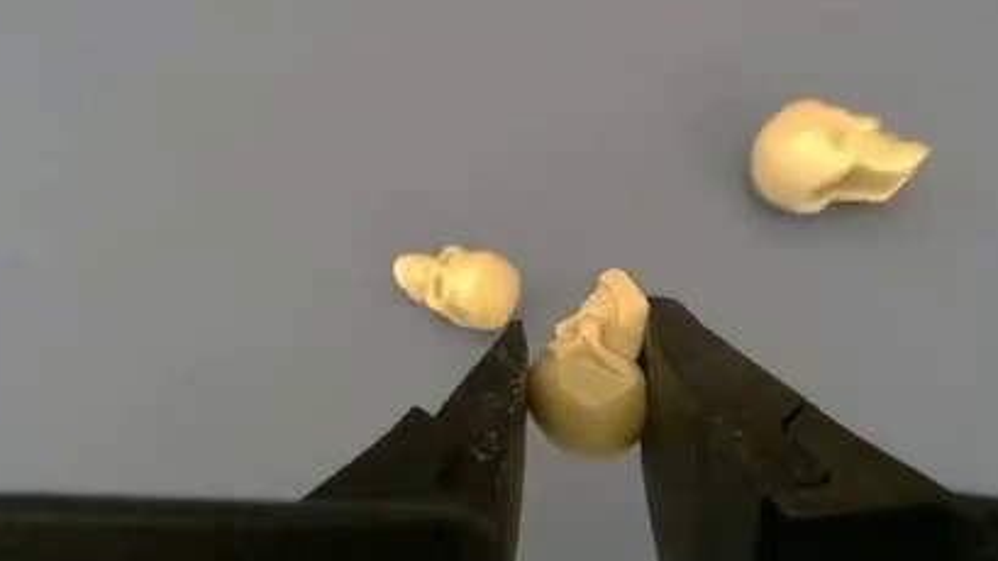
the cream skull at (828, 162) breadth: 2.0 centimeters.
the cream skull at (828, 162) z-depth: 15.3 centimeters.
